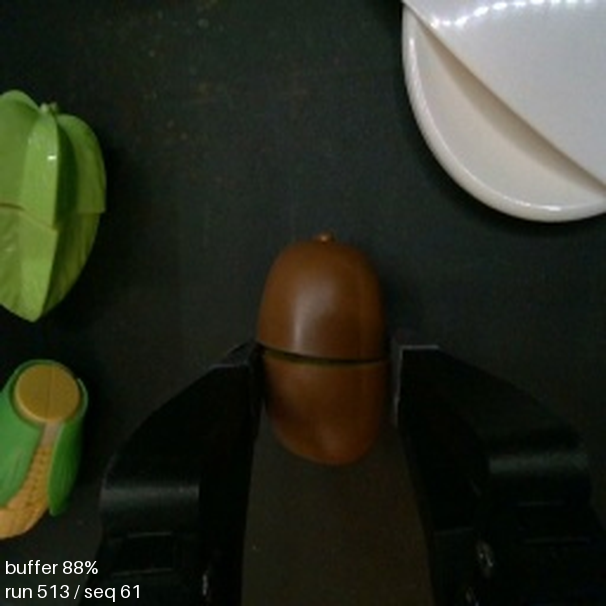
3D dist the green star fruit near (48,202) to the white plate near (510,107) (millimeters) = 179
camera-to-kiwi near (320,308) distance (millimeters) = 118
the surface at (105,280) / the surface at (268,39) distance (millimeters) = 122
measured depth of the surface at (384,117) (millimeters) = 151
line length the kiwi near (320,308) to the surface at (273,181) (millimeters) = 66
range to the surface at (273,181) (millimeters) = 166
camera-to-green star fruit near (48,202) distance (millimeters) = 146
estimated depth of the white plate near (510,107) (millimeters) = 136
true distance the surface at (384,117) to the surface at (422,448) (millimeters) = 97
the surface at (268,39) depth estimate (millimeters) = 161
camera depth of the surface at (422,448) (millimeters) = 115
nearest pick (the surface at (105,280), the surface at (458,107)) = surface at (458,107)
